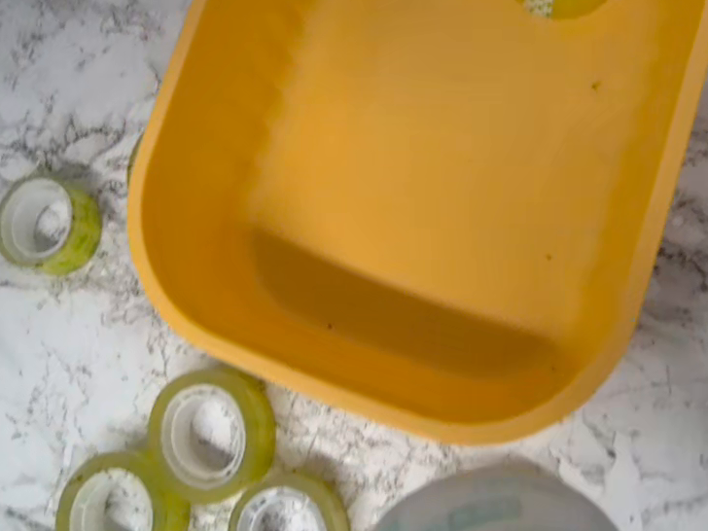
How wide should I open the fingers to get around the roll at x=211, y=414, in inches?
1.9 inches
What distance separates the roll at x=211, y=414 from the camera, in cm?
26.9 centimetres
